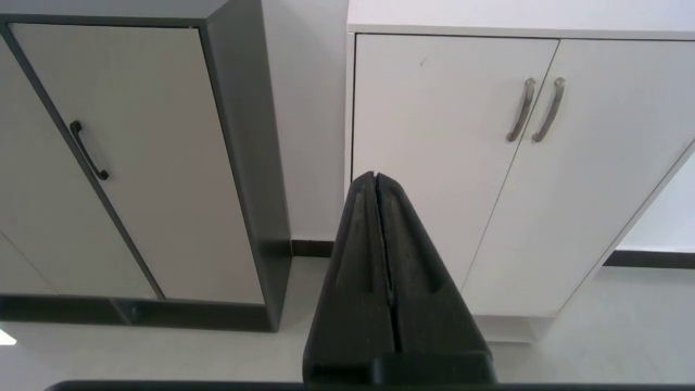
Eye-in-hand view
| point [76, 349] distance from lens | 89.6 centimeters |
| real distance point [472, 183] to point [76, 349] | 101.5 centimeters |
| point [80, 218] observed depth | 65.8 centimeters |
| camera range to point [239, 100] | 54.7 centimeters |
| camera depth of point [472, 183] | 56.8 centimeters |
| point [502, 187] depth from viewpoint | 57.3 centimeters |
